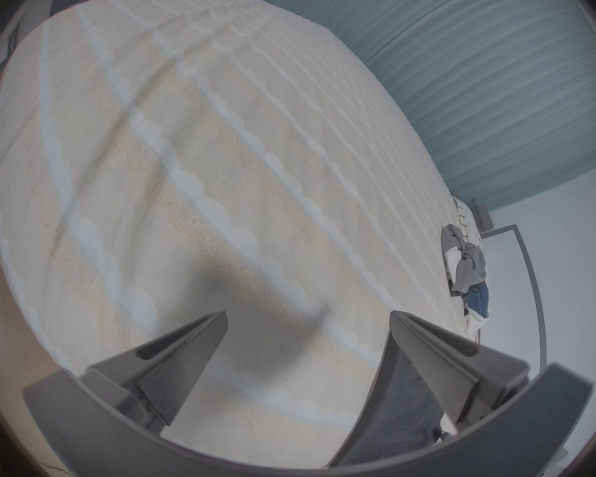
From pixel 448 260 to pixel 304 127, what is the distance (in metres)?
0.525

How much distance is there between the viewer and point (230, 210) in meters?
0.126

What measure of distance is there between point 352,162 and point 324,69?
0.958 feet

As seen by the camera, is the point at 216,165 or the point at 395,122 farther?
the point at 395,122

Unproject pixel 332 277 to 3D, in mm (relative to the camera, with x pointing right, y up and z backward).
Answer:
(33, -37, -167)

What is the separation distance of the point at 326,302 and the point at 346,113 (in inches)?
13.11

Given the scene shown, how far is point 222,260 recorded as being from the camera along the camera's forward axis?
0.374 feet

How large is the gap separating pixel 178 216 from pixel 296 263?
0.095 m

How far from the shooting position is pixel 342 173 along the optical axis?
0.220 m

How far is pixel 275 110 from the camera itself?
0.180m

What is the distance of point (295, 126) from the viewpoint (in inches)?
7.56

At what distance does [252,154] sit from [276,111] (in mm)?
82

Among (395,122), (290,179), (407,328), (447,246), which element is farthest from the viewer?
(395,122)

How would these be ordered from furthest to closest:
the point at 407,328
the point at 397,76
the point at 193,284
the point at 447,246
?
the point at 397,76, the point at 447,246, the point at 193,284, the point at 407,328

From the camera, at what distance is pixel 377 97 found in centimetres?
52.8

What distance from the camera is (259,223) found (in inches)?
5.40

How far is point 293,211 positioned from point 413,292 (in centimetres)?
25.5

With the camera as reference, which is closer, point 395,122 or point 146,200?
point 146,200

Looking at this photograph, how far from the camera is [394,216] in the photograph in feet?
0.919

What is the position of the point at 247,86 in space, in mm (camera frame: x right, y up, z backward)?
(-62, 178, -163)

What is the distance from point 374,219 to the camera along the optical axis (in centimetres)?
23.8

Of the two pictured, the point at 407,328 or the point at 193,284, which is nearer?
the point at 407,328

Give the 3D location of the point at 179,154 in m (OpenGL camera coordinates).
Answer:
(-0.089, 0.061, -0.109)
